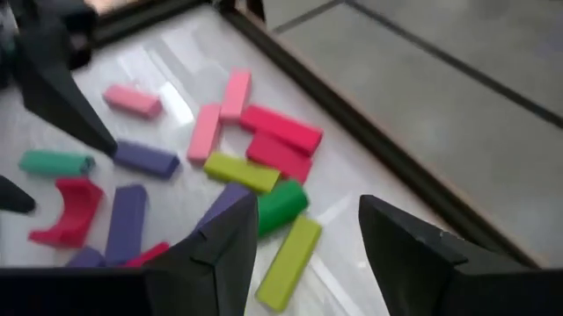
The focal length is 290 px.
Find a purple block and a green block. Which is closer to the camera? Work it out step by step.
Purple block: at (143, 158), depth: about 30.4 cm
Green block: at (276, 288), depth: about 22.7 cm
Comparison: 22.7 < 30.4
Closer to the camera: green block
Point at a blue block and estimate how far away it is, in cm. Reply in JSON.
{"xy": [89, 258], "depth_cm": 25.1}
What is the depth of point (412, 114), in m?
1.38
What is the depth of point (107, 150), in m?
0.17
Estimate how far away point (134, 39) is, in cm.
44.6
